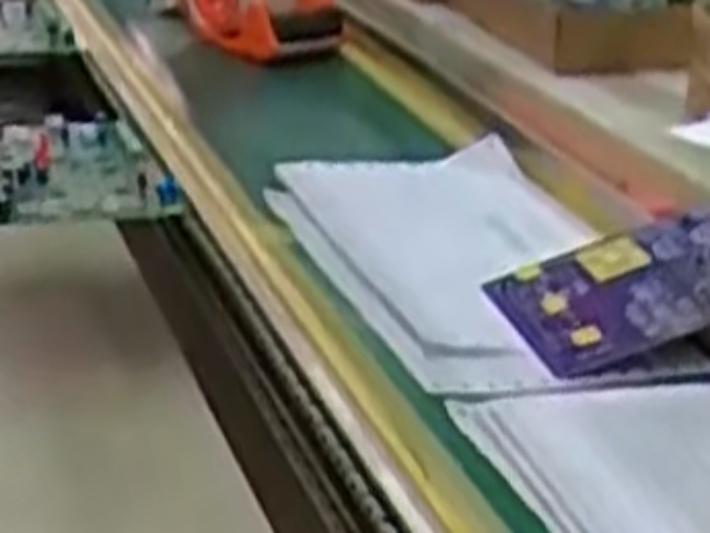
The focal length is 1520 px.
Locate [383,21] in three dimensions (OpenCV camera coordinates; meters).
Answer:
(0.021, -0.181, 1.129)

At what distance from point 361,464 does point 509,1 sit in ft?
1.878

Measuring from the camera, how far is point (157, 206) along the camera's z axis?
82.6 centimetres

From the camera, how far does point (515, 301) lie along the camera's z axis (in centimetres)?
71.3

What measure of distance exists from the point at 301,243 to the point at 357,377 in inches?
4.87

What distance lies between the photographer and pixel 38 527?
2.777 ft

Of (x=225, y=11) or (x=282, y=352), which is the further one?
(x=225, y=11)

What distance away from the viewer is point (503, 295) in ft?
2.362

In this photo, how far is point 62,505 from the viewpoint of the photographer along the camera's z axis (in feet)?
2.771

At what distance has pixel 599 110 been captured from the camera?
93.1 cm

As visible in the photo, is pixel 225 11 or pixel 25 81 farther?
pixel 25 81

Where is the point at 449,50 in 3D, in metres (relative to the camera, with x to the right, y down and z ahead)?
(0.064, -0.146, 1.033)

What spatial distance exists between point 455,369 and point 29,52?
762 millimetres

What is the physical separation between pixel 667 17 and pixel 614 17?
0.131ft

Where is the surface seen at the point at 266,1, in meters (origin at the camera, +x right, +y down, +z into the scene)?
(-0.061, -0.183, 1.043)

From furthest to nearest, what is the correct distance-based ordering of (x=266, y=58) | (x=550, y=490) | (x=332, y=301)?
1. (x=266, y=58)
2. (x=332, y=301)
3. (x=550, y=490)

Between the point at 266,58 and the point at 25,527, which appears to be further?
the point at 266,58

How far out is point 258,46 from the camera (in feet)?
3.555

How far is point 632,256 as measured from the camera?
71.8 centimetres

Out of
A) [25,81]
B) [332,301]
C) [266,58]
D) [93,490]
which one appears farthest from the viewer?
[25,81]

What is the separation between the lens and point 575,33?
3.189 ft

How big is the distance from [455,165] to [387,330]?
25.2 cm

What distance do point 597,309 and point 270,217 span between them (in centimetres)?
17.6
